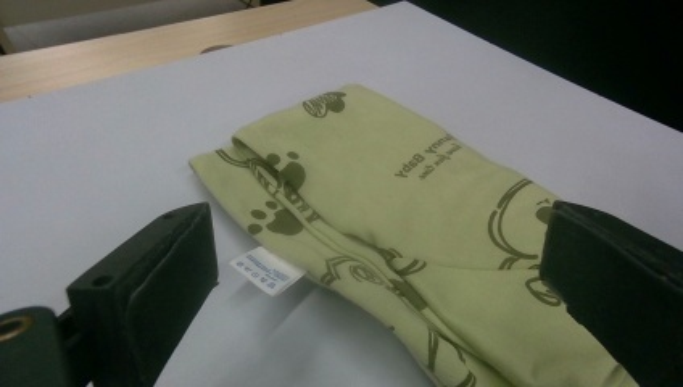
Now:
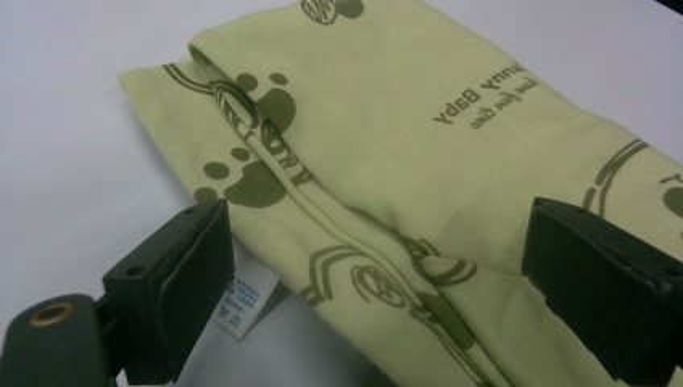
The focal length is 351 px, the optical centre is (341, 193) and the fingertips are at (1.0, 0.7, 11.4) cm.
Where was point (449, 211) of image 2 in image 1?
[407, 230]
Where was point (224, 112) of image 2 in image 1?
[258, 178]
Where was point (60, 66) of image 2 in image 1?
[147, 155]
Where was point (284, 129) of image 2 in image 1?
[299, 187]
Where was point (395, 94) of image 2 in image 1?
[369, 160]
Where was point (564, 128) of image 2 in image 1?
[478, 175]
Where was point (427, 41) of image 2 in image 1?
[388, 124]
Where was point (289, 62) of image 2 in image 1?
[298, 144]
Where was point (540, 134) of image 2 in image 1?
[463, 180]
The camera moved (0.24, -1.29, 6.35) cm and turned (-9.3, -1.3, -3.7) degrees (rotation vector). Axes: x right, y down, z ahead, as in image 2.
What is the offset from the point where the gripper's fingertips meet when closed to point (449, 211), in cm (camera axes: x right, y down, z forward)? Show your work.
In image 1: (407, 230)
Lens distortion: small
Without the rotation = (407, 230) rotated by (9.3, 1.3, 3.7) degrees = (414, 177)
Shift in x = 414 - 449 = -35 px
Pixels from centre = 414 - 341 = 73 px
Depth = (focal length × move right - pixels from centre × move ahead) / shift = (351 × 0.24 - 73 × 6.35) / (-35) = (84.24 - 463.55) / (-35) = -379.31 / (-35) = 10.8 cm
Right of the camera = (x - centre x) × depth / focal length = (449 - 341) × 10.8 / 351 = 3.3 cm
Down from the camera = (y - centre y) × depth / focal length = (211 - 193) × 10.8 / 351 = 0.6 cm
From the fingertips = (right, down, depth) - fingertips = (3.3, 0.6, 10.8) - (1.0, 0.7, 11.4) = (2.3, -0.1, -0.6) cm
If I closed now, would that point be between the fingertips? maybe
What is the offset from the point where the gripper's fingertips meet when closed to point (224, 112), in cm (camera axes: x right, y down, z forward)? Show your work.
In image 1: (258, 178)
Lens distortion: small
Without the rotation = (258, 178) rotated by (9.3, 1.3, 3.7) degrees = (268, 115)
Shift in x = 268 - 224 = 44 px
Pixels from centre = 268 - 341 = -73 px
Depth = (focal length × move right - pixels from centre × move ahead) / shift = (351 × 0.24 - (-73) × 6.35) / 44 = (84.24 - (-463.55)) / 44 = 547.79 / 44 = 12.4 cm
Right of the camera = (x - centre x) × depth / focal length = (224 - 341) × 12.4 / 351 = -4.1 cm
Down from the camera = (y - centre y) × depth / focal length = (112 - 193) × 12.4 / 351 = -2.9 cm
From the fingertips = (right, down, depth) - fingertips = (-4.1, -2.9, 12.4) - (1.0, 0.7, 11.4) = (-5.1, -3.6, 1.0) cm
If I closed now, would that point be between the fingertips? no
